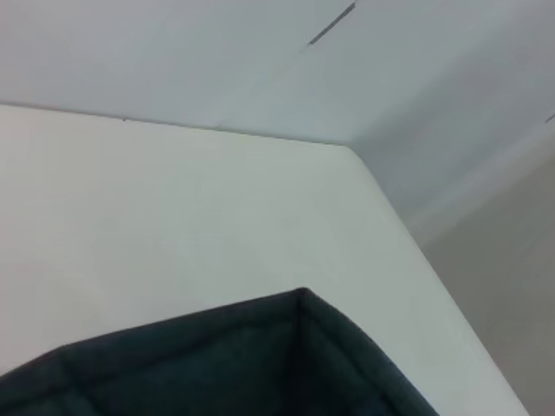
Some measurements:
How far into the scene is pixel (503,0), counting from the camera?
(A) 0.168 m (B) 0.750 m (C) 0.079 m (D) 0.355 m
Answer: (B) 0.750 m
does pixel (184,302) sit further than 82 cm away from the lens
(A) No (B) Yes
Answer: (A) No
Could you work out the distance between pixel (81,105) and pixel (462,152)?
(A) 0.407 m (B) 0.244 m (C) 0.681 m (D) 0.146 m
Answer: (C) 0.681 m
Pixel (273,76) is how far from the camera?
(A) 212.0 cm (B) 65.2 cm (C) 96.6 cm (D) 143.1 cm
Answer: (B) 65.2 cm
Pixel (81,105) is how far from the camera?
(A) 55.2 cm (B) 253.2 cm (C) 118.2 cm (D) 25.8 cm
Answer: (A) 55.2 cm
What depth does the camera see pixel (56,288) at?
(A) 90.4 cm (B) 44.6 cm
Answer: (B) 44.6 cm
